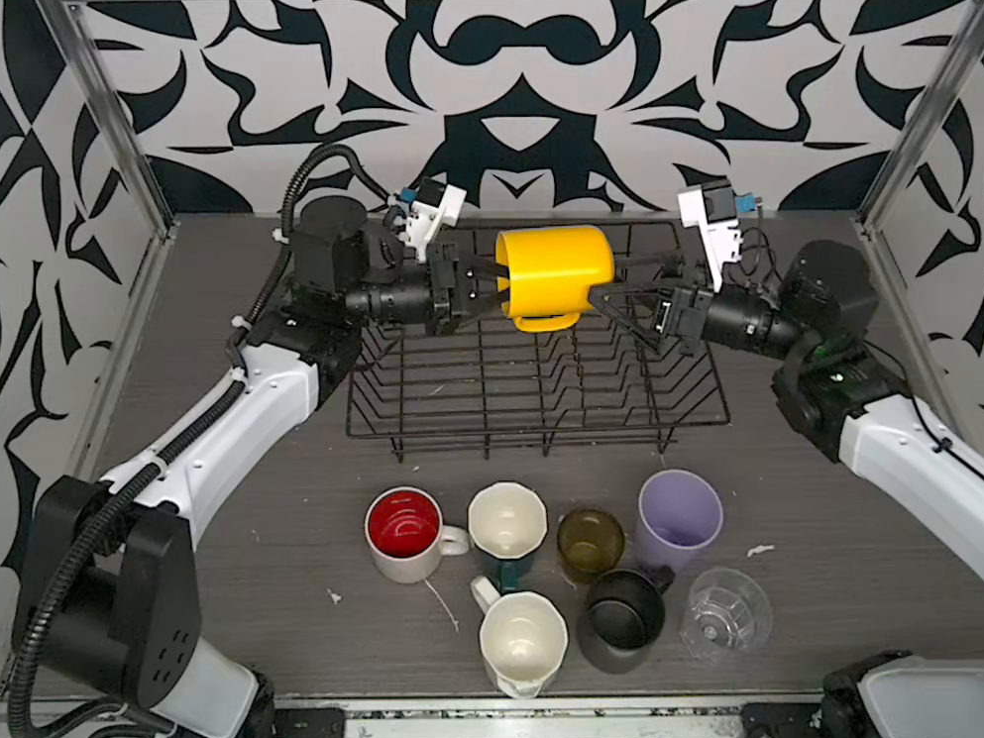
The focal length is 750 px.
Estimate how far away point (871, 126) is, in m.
1.151
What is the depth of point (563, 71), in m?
1.079
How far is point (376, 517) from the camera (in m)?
0.832
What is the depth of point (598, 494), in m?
0.927
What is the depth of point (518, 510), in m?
0.811
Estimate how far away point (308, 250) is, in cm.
61.9
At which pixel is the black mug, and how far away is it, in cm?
(618, 626), 82.9 cm
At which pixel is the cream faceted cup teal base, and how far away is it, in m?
(508, 526), 0.878 m
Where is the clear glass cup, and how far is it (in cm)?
(729, 615), 83.1 cm
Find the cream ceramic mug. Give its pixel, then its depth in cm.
(523, 636), 81.1 cm
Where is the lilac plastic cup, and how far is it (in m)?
(679, 508), 0.814 m
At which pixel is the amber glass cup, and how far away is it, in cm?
(591, 544), 87.6 cm
